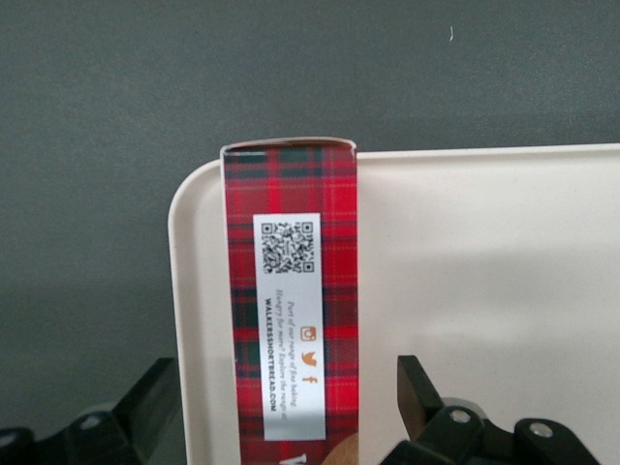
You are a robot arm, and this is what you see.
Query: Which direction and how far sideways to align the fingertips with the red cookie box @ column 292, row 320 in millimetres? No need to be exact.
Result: 4 mm right.
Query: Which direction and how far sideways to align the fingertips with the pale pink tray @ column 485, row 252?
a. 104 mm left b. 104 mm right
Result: b. 104 mm right
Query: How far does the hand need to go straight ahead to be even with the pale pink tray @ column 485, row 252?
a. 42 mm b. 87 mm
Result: a. 42 mm
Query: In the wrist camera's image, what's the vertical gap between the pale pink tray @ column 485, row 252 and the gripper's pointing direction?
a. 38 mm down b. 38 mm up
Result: b. 38 mm up
